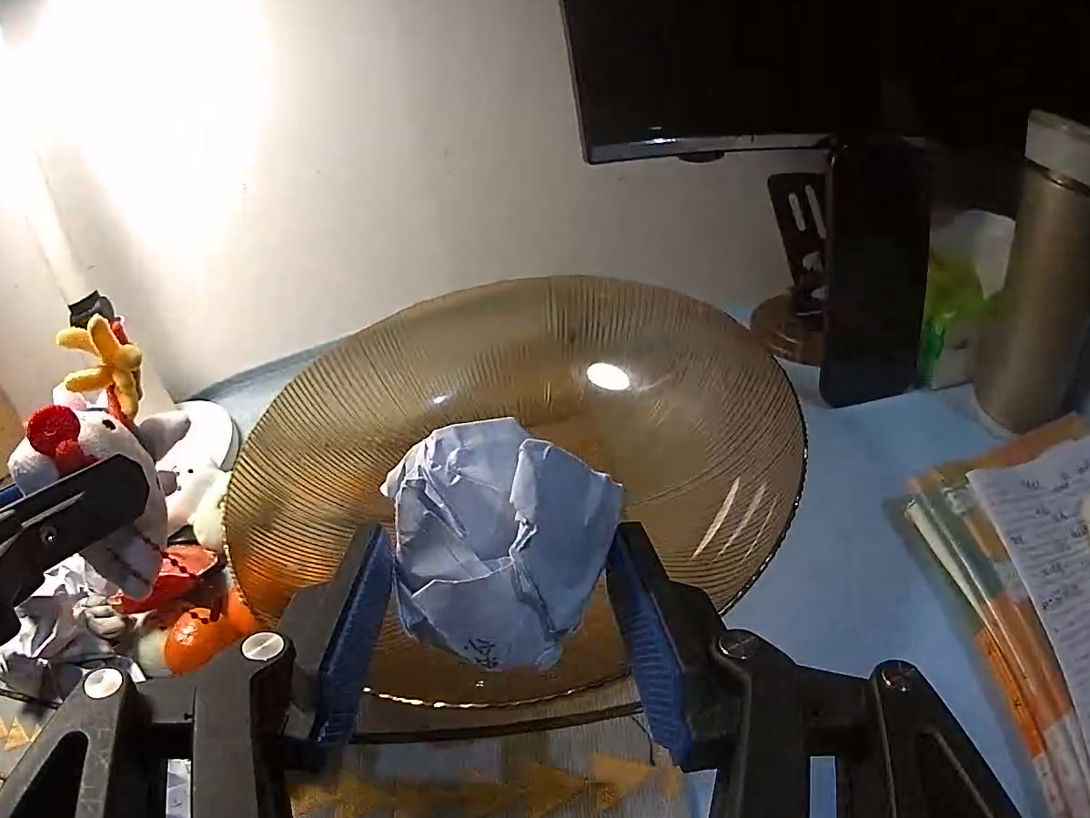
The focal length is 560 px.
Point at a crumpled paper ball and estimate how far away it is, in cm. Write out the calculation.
Pixel: (501, 549)
Edge pixels: (438, 647), (536, 438)
Size in pixels = √((536 - 438)² + (647 - 438)²) = 231 px
True size ≈ 4.6 cm
Distance = focal length × true size / size in pixels = 560 × 4.6 / 231 = 11.2 cm
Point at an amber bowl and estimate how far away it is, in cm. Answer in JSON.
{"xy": [671, 387], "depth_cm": 30.7}
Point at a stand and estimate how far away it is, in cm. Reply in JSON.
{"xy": [801, 236], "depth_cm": 33.3}
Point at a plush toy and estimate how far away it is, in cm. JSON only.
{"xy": [98, 430], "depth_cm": 13.1}
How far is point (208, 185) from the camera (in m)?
0.351
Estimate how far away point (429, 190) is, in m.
0.369
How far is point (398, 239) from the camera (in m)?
0.388
